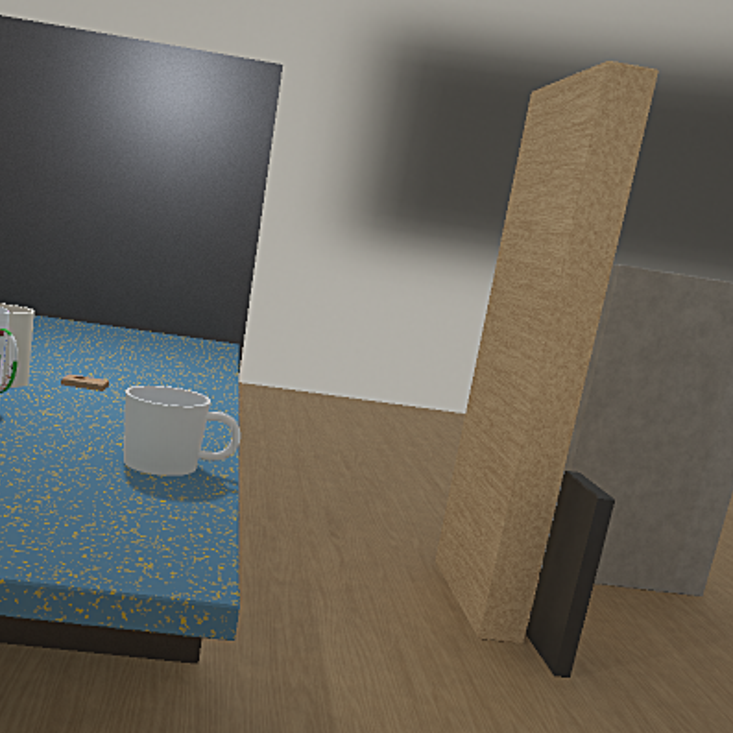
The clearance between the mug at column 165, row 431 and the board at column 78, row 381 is 30 centimetres.
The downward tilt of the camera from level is 9°.
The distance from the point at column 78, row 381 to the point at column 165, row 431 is 40 centimetres.
